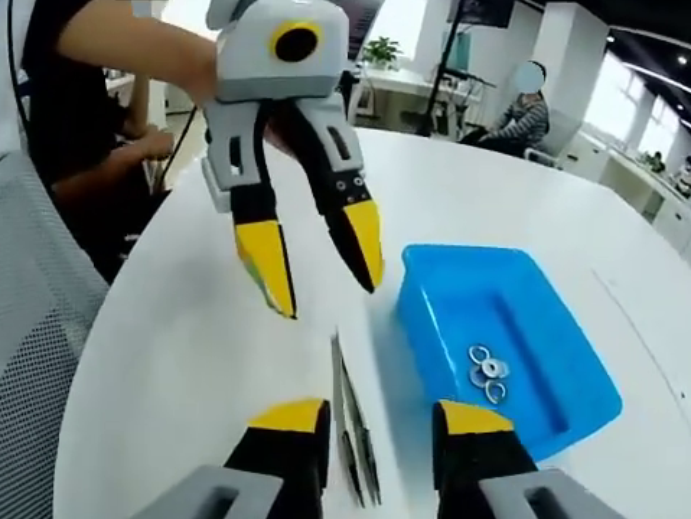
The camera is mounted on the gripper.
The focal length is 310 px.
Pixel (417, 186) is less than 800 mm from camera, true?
yes
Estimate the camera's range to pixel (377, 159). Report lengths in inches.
~19.7 in
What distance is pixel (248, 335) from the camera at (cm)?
~20.9 cm
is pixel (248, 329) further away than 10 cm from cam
yes
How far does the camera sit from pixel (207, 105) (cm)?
~15.4 cm
